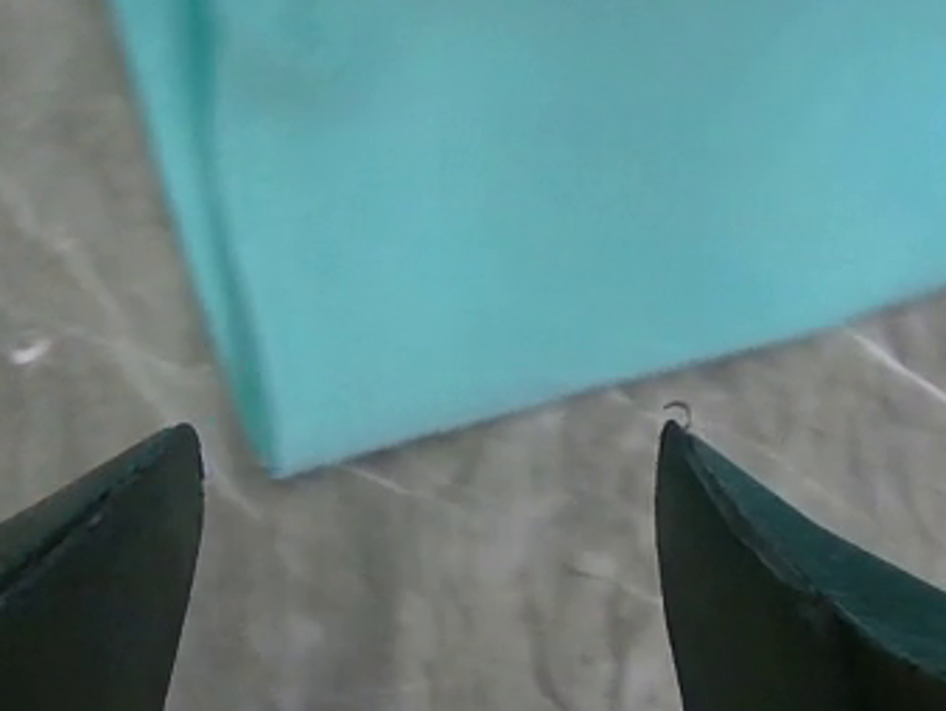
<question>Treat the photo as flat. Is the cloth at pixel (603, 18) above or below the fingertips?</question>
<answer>Above.</answer>
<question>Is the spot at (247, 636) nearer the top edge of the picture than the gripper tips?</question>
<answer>No.</answer>
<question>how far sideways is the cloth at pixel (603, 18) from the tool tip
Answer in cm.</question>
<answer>Right 3.3 centimetres.</answer>
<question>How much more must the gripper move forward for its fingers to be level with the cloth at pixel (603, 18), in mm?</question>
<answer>109 millimetres.</answer>
